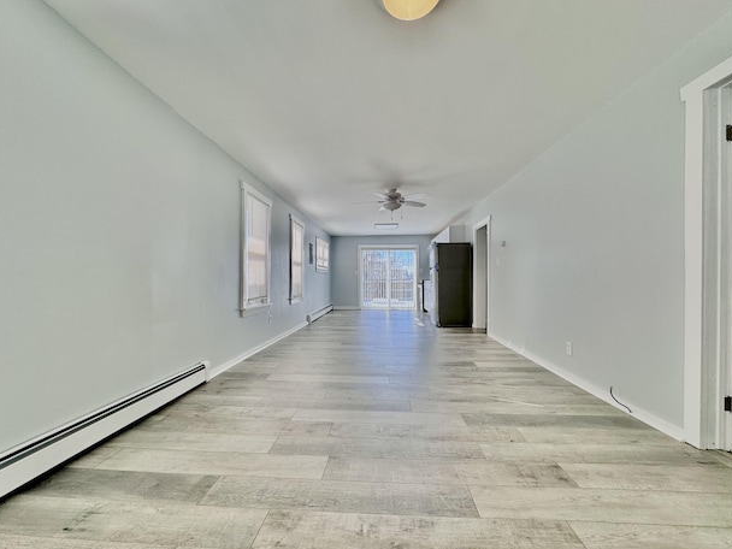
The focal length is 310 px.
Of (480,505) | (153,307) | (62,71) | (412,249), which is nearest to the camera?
(480,505)

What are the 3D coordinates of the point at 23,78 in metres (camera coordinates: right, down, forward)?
(-1.58, -0.90, 1.41)

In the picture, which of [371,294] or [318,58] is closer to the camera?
[318,58]

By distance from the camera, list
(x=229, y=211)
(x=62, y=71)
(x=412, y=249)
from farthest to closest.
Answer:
(x=412, y=249)
(x=229, y=211)
(x=62, y=71)

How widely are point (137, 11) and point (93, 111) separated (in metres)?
0.62

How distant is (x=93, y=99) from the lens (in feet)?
5.78

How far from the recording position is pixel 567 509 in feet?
4.16

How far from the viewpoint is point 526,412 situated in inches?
87.0

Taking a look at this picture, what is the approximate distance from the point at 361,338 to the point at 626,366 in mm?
3435

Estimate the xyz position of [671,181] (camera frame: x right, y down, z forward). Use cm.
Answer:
(181, -55, 188)

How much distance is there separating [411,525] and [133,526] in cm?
107

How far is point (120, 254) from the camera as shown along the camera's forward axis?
194 cm

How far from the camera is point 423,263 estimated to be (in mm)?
9818

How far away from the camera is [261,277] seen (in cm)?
424

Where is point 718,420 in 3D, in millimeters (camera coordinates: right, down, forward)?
(1899, 790, 1695)

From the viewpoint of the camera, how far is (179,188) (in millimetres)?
2538

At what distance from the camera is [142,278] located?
2.12 meters

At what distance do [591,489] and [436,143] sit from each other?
9.29 feet

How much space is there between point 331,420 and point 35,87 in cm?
238

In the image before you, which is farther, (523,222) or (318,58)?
(523,222)

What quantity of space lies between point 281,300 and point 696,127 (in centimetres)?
483

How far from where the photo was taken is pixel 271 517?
1216mm

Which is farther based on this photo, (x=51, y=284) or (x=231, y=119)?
(x=231, y=119)
